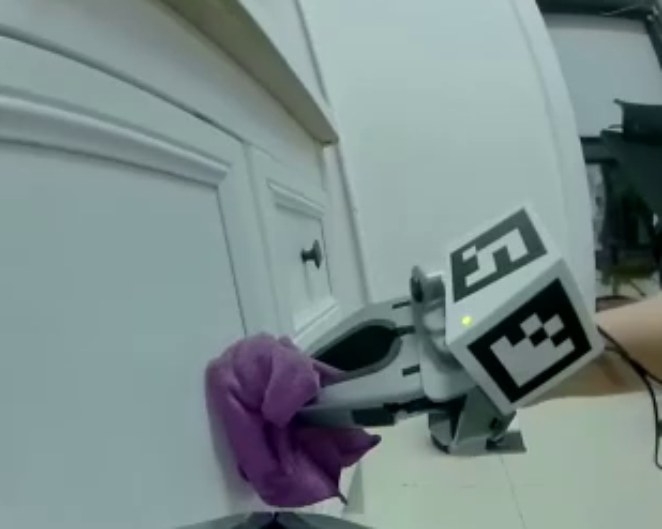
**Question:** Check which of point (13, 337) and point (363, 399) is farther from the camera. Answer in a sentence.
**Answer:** From the camera's viewpoint, the farther of point (13, 337) and point (363, 399) is point (363, 399).

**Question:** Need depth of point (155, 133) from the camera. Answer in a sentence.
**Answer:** From where the picture was taken, point (155, 133) is about 0.173 m away.

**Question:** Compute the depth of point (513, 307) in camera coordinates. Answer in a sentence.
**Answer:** From where the picture was taken, point (513, 307) is about 0.134 m away.

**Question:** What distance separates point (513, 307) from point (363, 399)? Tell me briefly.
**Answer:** The distance of point (513, 307) from point (363, 399) is about 0.096 m.

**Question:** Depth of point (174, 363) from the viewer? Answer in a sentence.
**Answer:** The estimated depth of point (174, 363) from the camera is 0.153 m.

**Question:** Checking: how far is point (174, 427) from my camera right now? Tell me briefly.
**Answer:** In camera coordinates, point (174, 427) has a depth of 0.140 m.

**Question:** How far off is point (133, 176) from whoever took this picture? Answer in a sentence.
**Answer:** The distance from the camera to point (133, 176) comes out to 0.154 m.

